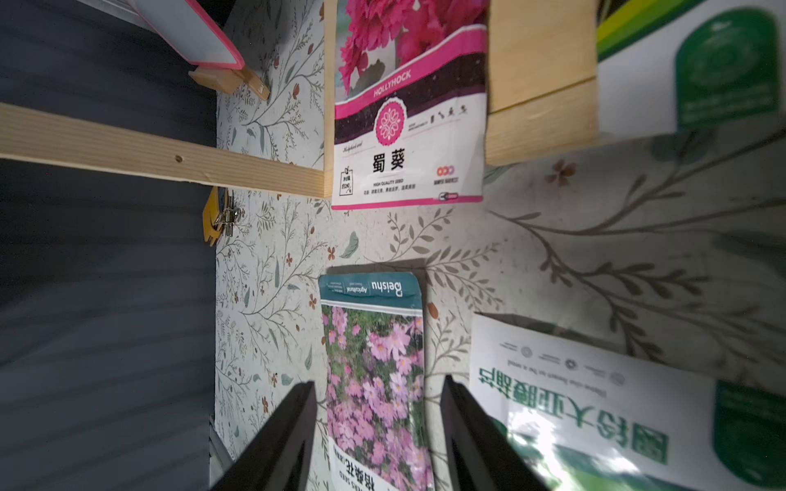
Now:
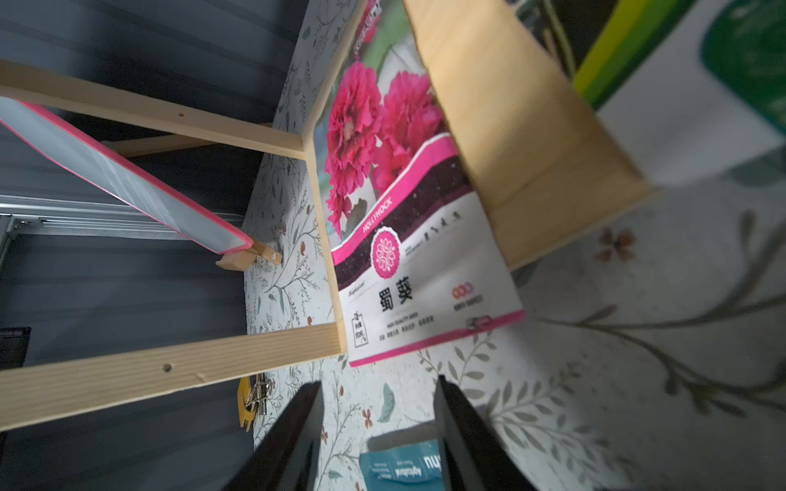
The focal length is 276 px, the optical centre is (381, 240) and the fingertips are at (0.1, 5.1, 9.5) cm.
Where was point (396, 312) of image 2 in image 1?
[385, 175]
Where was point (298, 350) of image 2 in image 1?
[290, 183]
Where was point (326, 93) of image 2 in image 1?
out of view
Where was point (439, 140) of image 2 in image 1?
[475, 31]
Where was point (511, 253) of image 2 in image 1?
[490, 154]
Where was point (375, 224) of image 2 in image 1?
[387, 92]
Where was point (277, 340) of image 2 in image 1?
[273, 168]
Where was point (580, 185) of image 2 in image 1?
[560, 118]
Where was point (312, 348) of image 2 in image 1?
[301, 186]
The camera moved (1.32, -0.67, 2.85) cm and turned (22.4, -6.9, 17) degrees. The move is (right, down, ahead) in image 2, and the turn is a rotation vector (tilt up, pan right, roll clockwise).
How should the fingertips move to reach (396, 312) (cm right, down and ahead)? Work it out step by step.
In image 1: (385, 175)
Lens distortion: small, but non-square pixels can throw off triangulation
Depth by eye ≈ 13.6 cm
Right of the camera ≈ 0.8 cm
Down from the camera ≈ 3.3 cm
Offset = (right, down, depth) − fingertips = (0.8, 3.3, 13.6) − (0.1, 5.1, 9.5) = (0.7, -1.8, 4.1) cm
Between the fingers? no
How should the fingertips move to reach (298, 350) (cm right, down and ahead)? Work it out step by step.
In image 1: (290, 183)
Lens distortion: small, but non-square pixels can throw off triangulation
Depth by eye ≈ 16.6 cm
Right of the camera ≈ -5.0 cm
Down from the camera ≈ 6.2 cm
Offset = (right, down, depth) − fingertips = (-5.0, 6.2, 16.6) − (0.1, 5.1, 9.5) = (-5.1, 1.1, 7.1) cm
Between the fingers? no
